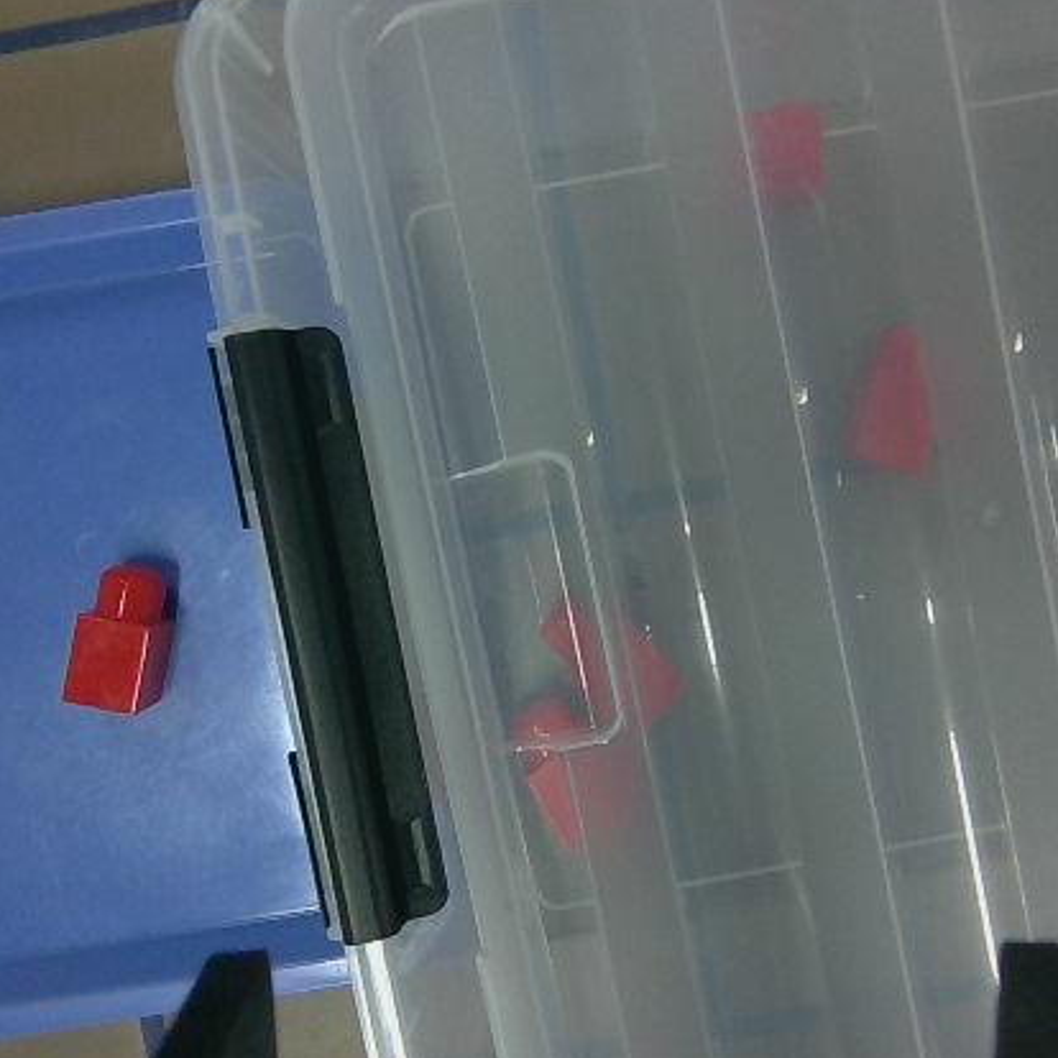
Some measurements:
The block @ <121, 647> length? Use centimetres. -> 6.2 centimetres.
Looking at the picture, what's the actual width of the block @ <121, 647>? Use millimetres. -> 38 millimetres.
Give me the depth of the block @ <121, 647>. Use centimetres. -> 48.2 centimetres.
